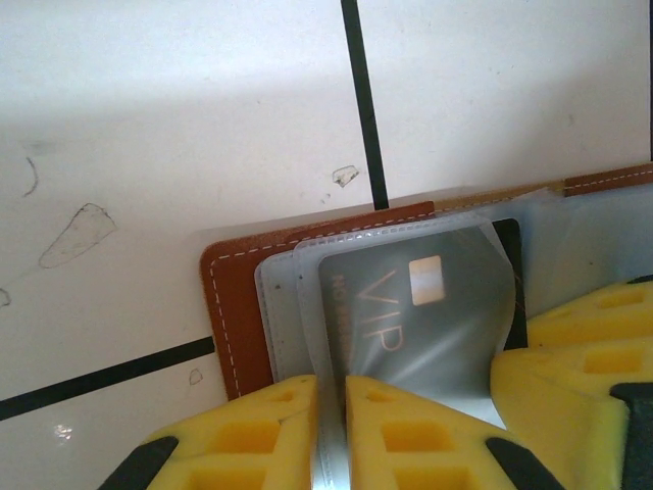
Query: The gripper needs to line up with the small reddish-brown leather card holder at (233,316); what side-to-side move does that take?
Result: left by 2.1 cm
Query: tcp to the grey card at (429,316) along the approach axis, how far
Result: 1.1 cm
Query: Do the fingers need to come up or go down in the wrist cam's view to aim at the grey card at (429,316)?
Result: up
Query: Could you work out how far sideways the hand must move to line up with the grey card at (429,316)?
Result: right by 2.4 cm
Query: Can you tell how far the small reddish-brown leather card holder at (233,316) is from the camera?
Result: 8.7 cm
